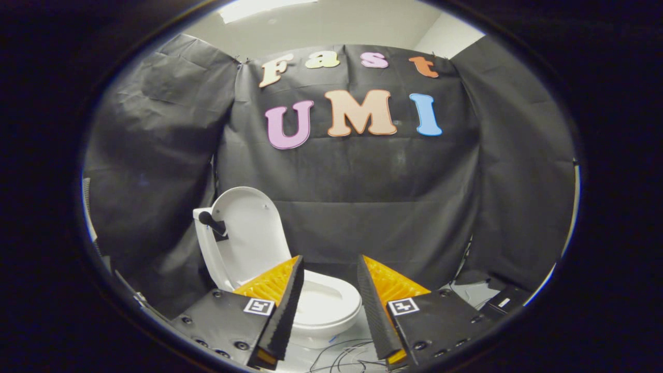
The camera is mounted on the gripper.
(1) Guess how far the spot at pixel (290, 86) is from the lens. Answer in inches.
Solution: The depth is 31.0 in.
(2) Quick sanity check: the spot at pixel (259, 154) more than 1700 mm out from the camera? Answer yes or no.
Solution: no
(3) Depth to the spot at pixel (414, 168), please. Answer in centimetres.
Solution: Close to 72.6 cm.
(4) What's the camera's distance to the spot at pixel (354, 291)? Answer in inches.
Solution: About 17.3 in from the camera.
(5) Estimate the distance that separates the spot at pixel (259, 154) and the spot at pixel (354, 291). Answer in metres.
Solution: 0.884 m
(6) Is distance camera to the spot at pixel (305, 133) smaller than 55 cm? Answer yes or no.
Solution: no
